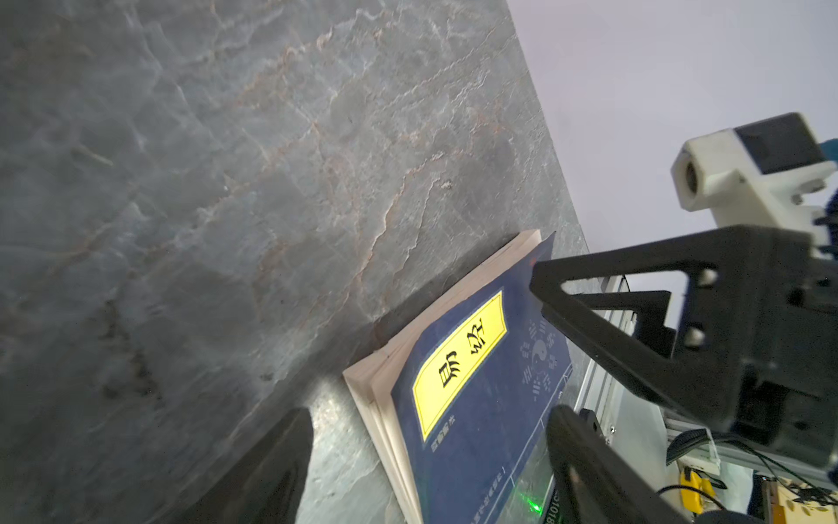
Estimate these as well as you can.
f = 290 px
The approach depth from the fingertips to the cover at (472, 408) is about 5 centimetres.
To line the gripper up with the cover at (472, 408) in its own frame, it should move 3 centimetres right and 6 centimetres down.
